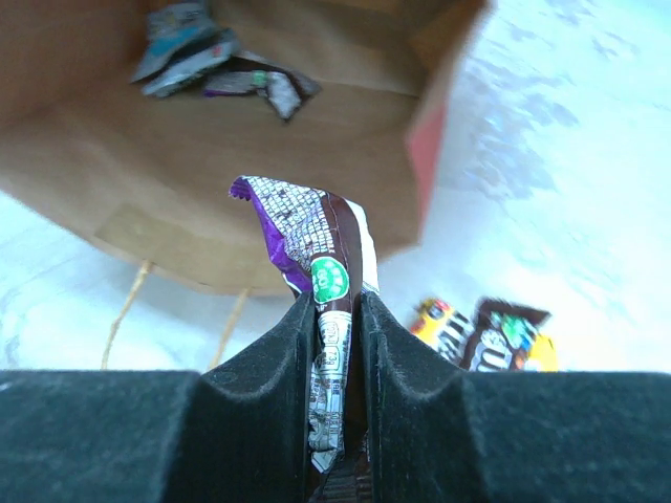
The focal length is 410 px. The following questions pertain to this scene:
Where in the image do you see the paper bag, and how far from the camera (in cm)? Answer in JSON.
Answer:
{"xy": [211, 136], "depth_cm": 37.1}

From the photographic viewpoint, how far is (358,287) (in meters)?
0.14

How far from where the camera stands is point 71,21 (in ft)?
0.97

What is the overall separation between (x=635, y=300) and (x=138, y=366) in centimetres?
41.7

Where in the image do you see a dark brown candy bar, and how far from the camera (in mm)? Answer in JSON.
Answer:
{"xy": [315, 235], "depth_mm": 142}

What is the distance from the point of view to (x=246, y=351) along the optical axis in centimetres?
9.2

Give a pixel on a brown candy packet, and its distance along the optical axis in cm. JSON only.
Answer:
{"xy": [503, 335], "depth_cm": 28.6}

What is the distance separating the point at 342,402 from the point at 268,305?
23.4cm

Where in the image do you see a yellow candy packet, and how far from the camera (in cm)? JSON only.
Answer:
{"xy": [440, 324], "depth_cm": 30.7}

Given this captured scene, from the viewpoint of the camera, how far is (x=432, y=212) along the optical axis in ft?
1.23

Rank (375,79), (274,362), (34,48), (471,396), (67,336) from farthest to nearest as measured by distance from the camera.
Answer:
(375,79)
(67,336)
(34,48)
(274,362)
(471,396)

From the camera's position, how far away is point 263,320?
334mm

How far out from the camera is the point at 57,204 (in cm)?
26.8

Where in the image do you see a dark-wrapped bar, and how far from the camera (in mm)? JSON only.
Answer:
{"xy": [262, 85], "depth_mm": 384}

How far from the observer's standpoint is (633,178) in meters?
0.39

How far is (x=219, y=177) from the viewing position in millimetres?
349

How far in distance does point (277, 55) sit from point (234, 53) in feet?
0.18

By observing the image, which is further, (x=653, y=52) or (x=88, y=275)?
(x=653, y=52)

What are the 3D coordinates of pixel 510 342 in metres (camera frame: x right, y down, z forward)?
(0.117, 0.060, 0.287)

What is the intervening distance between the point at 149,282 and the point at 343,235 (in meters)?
0.26

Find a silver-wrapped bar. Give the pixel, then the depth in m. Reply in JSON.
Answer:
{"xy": [185, 48], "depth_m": 0.359}

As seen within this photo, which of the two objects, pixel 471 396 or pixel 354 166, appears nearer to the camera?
pixel 471 396

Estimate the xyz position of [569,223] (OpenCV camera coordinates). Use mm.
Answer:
(209, -31, 375)
